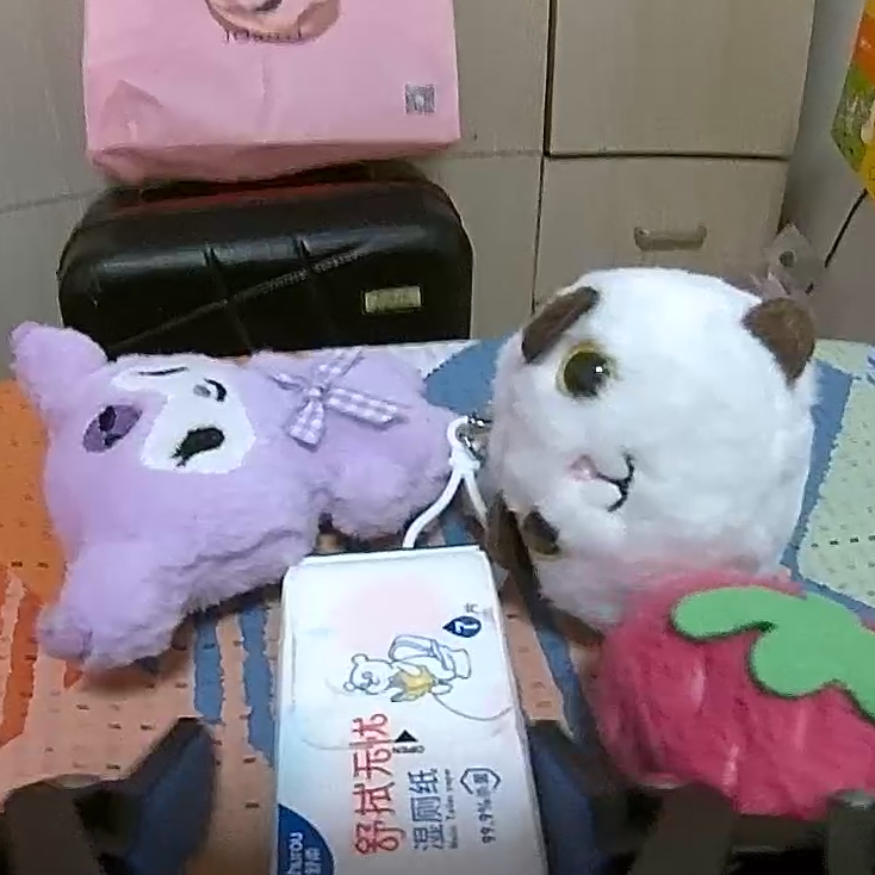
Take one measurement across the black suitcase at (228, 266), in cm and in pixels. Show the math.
Real span ≈ 33.9 cm
Endpoints: (58, 279), (470, 248)
Span in the image = √((470 − 58)² + (279 − 248)²) = 413 px
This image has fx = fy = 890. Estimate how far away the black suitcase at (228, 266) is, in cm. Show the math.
Distance from the camera = focal length × real span / span in the image = 890 × 33.9 / 413 = 73.1 cm
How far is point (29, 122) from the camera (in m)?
0.75
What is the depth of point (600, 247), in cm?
97.1
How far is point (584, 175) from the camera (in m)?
0.91
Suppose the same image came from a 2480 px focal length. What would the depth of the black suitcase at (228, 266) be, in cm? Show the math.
Distance from the camera = focal length × real span / span in the image = 2480 × 33.9 / 413 = 203.6 cm
